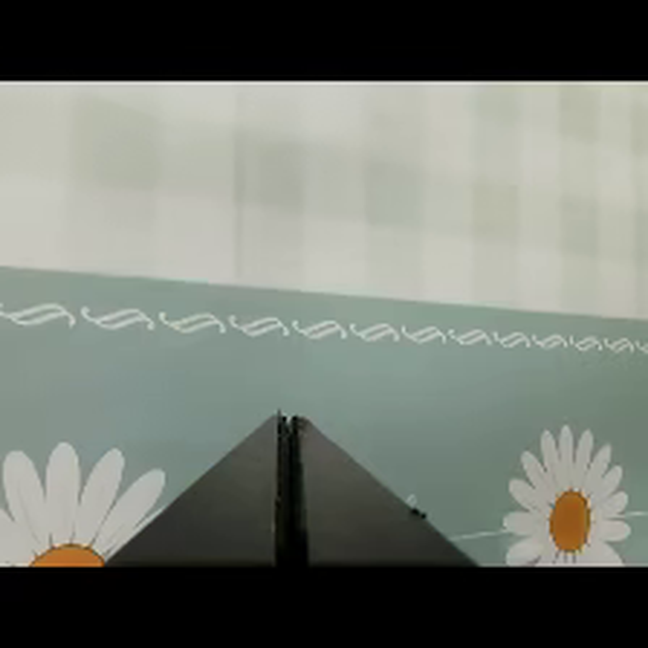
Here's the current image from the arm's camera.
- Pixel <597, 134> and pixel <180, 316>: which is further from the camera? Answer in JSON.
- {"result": "pixel <597, 134>"}
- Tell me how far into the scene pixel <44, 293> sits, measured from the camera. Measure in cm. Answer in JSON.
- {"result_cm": 28.8}
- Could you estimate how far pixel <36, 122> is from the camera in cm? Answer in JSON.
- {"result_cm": 28.9}
